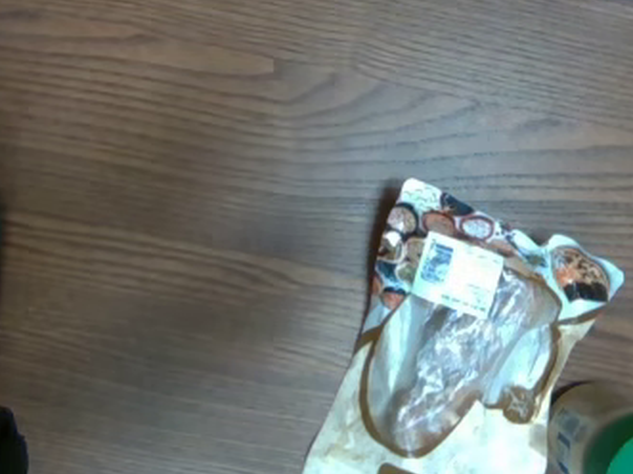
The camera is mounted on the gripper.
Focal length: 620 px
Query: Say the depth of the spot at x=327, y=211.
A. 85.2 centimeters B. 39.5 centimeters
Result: B.
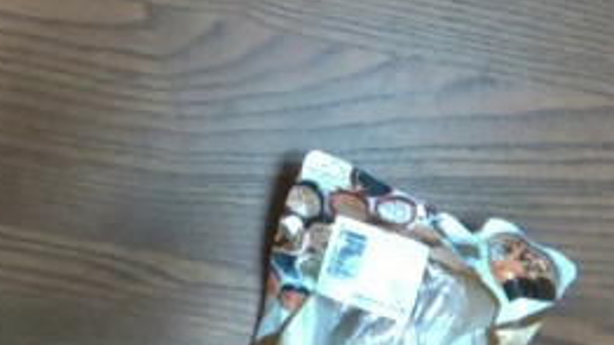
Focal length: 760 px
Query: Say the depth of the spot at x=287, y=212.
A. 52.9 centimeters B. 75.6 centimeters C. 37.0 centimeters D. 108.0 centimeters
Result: C.
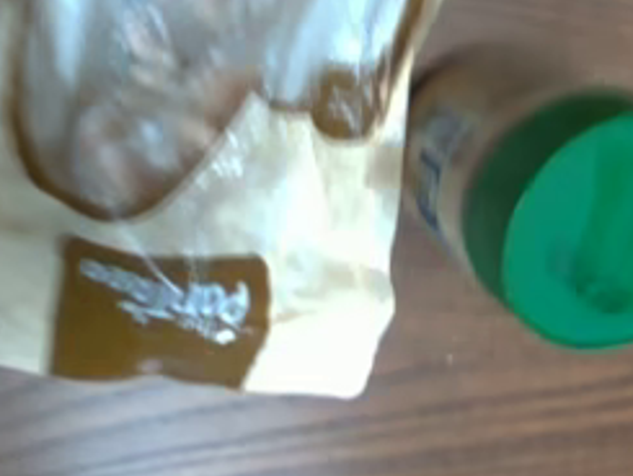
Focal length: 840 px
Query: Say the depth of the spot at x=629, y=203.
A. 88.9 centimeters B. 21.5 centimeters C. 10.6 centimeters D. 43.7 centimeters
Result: B.
